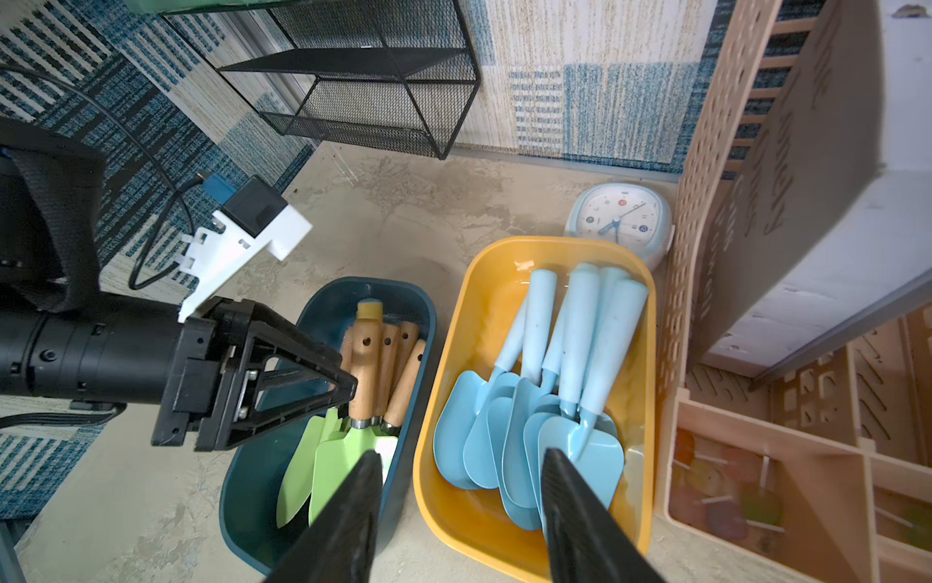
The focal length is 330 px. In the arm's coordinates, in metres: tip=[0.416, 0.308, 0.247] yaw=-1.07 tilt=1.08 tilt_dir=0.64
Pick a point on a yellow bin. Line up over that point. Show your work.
Yellow bin: pixel (464, 515)
Spot straight below the gripper: (526, 509)
Error right in the picture ≈ -0.049 m
Error up in the picture ≈ -0.004 m
Picture right, in the arm's axes = (cos(yaw), sin(yaw)) = (cos(-1.07), sin(-1.07)) = (0.480, -0.877)
Picture up, in the arm's axes = (-sin(yaw), cos(yaw)) = (0.877, 0.480)
Move = error right × picture right + error up × picture up = -0.049 × (0.480, -0.877) + (-0.004) × (0.877, 0.480) = (-0.027, 0.041) m
Goal = tip + move = (0.416, 0.308) + (-0.027, 0.041) = (0.389, 0.349) m
Distance to move = √((-0.027)² + 0.041²) = 0.049 m
Already lined up (within 0.02 m)? 0.049 ≥ 0.02, so no
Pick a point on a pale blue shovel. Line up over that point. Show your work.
Pale blue shovel: pixel (471, 391)
Spot straight below the gripper: (526, 509)
Error right in the picture ≈ -0.042 m
Error up in the picture ≈ 0.086 m
Picture right, in the arm's axes = (cos(yaw), sin(yaw)) = (cos(-1.07), sin(-1.07)) = (0.480, -0.877)
Picture up, in the arm's axes = (-sin(yaw), cos(yaw)) = (0.877, 0.480)
Move = error right × picture right + error up × picture up = -0.042 × (0.480, -0.877) + 0.086 × (0.877, 0.480) = (0.055, 0.078) m
Goal = tip + move = (0.416, 0.308) + (0.055, 0.078) = (0.471, 0.386) m
Distance to move = √(0.055² + 0.078²) = 0.095 m
Already lined up (within 0.02 m)? 0.095 ≥ 0.02, so no
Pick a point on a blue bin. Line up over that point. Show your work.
Blue bin: pixel (254, 537)
Spot straight below the gripper: (526, 509)
Error right in the picture ≈ -0.240 m
Error up in the picture ≈ -0.019 m
Picture right, in the arm's axes = (cos(yaw), sin(yaw)) = (cos(-1.07), sin(-1.07)) = (0.480, -0.877)
Picture up, in the arm's axes = (-sin(yaw), cos(yaw)) = (0.877, 0.480)
Move = error right × picture right + error up × picture up = -0.240 × (0.480, -0.877) + (-0.019) × (0.877, 0.480) = (-0.132, 0.201) m
Goal = tip + move = (0.416, 0.308) + (-0.132, 0.201) = (0.284, 0.509) m
Distance to move = √((-0.132)² + 0.201²) = 0.240 m
Already lined up (within 0.02 m)? 0.240 ≥ 0.02, so no
